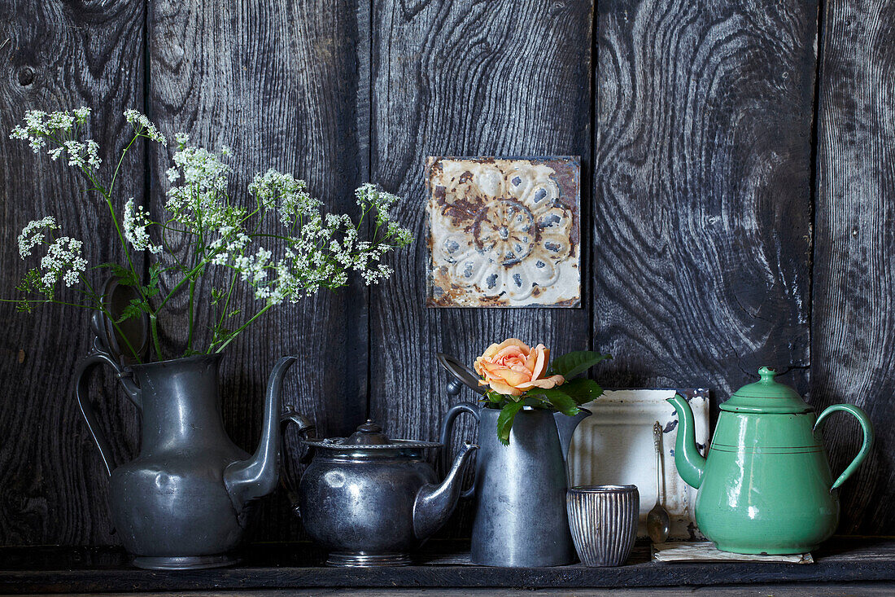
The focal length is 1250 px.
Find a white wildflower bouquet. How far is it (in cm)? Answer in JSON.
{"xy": [203, 230], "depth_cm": 130.2}
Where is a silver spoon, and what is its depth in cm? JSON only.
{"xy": [658, 511], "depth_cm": 137.9}
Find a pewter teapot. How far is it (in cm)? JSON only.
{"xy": [179, 452], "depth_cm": 127.9}
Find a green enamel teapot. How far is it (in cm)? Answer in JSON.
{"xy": [764, 471], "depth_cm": 127.8}
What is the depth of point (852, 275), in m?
1.437
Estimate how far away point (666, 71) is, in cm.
144.2
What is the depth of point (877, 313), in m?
1.436
